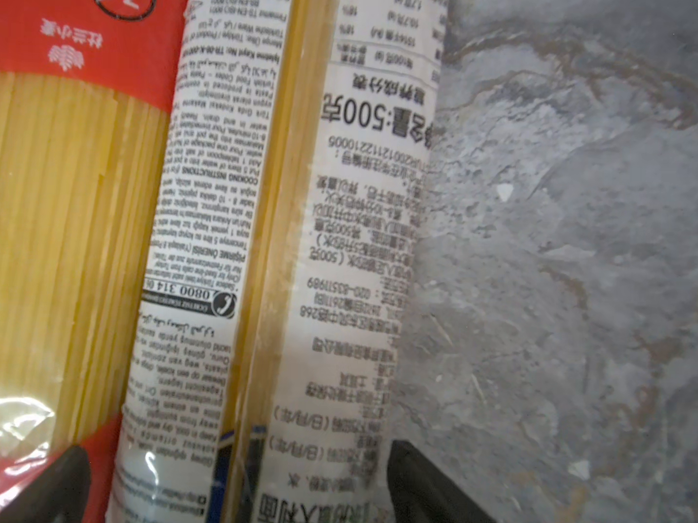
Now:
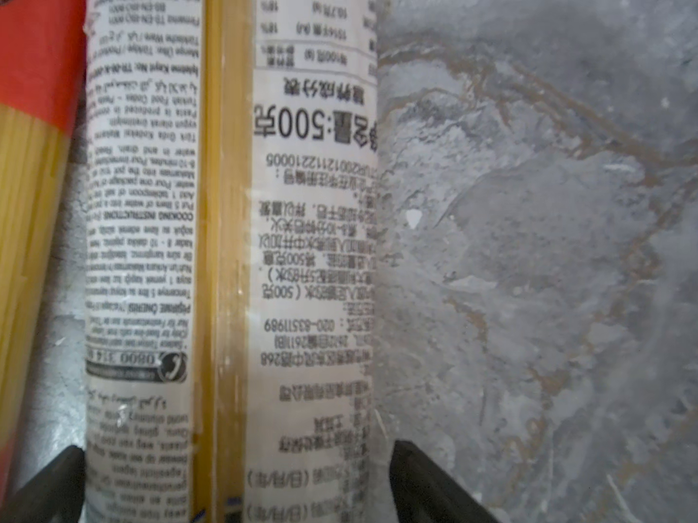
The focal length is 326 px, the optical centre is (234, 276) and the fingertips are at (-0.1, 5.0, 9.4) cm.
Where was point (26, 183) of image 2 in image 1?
[154, 166]
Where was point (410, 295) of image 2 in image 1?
[504, 265]
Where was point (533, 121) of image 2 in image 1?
[626, 95]
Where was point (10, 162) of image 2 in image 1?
[144, 148]
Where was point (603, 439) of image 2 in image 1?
out of view
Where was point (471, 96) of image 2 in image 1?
[560, 76]
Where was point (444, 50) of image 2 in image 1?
[530, 34]
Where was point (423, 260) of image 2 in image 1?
[516, 231]
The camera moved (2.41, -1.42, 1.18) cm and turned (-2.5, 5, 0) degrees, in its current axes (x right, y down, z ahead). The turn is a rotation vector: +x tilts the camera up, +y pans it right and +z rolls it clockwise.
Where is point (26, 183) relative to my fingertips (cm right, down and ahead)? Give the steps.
Match in image 1: (154, 166)
Lens distortion: small
With the camera's turn undone = (154, 166) rotated by (2.5, -5, 0) degrees = (122, 147)
Parallax in x = 122 - 26 = 96 px
Pixels from centre = 122 - 234 = -112 px
Depth = (focal length * move right - pixels from centre * move ahead) / parallax = (326 * 2.41 - (-112) * 1.18) / 96 = (785.66 - (-132.16)) / 96 = 917.82 / 96 = 9.6 cm
Right of the camera = (x - centre x) * depth / focal length = (26 - 234) * 9.6 / 326 = -6.1 cm
Down from the camera = (y - centre y) * depth / focal length = (183 - 276) * 9.6 / 326 = -2.7 cm
Offset = (right, down, depth) - fingertips = (-6.1, -2.7, 9.6) - (-0.1, 5.0, 9.4) = (-6.0, -7.7, 0.2) cm
Is that point where the fingertips would close? no
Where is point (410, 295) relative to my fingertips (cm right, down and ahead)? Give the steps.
Match in image 1: (504, 265)
Lens distortion: small
With the camera's turn undone = (504, 265) rotated by (2.5, -5, 0) degrees = (460, 252)
Parallax in x = 460 - 410 = 50 px
Pixels from centre = 460 - 234 = 226 px
Depth = (focal length * move right - pixels from centre * move ahead) / parallax = (326 * 2.41 - 226 * 1.18) / 50 = (785.66 - 266.68) / 50 = 518.98 / 50 = 10.4 cm
Right of the camera = (x - centre x) * depth / focal length = (410 - 234) * 10.4 / 326 = 5.6 cm
Down from the camera = (y - centre y) * depth / focal length = (295 - 276) * 10.4 / 326 = 0.6 cm
Offset = (right, down, depth) - fingertips = (5.6, 0.6, 10.4) - (-0.1, 5.0, 9.4) = (5.7, -4.4, 1.0) cm
Is that point where the fingertips would close? no
